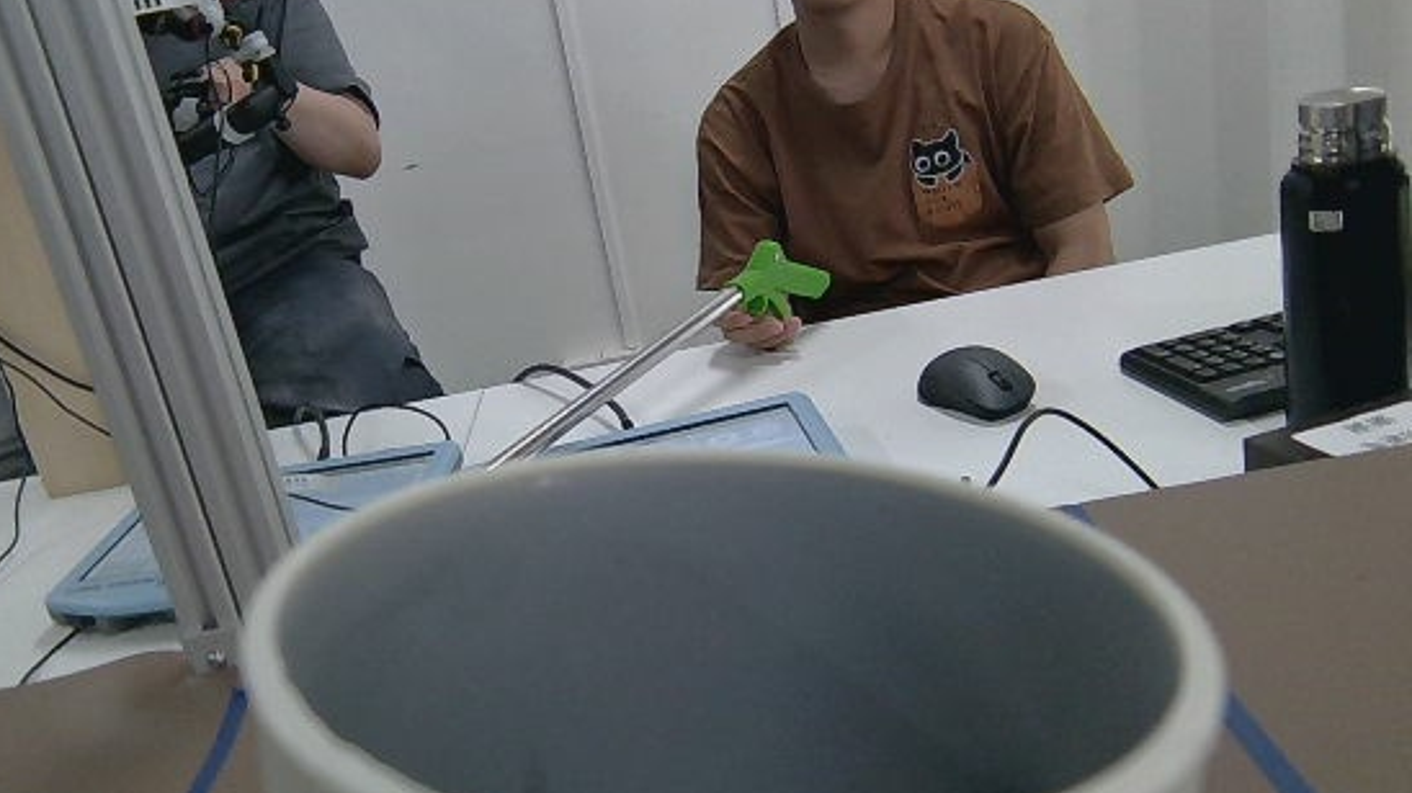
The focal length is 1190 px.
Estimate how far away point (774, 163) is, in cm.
150.8
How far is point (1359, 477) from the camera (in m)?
0.545
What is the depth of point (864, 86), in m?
1.458
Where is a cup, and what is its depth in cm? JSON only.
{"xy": [648, 732], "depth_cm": 14.9}
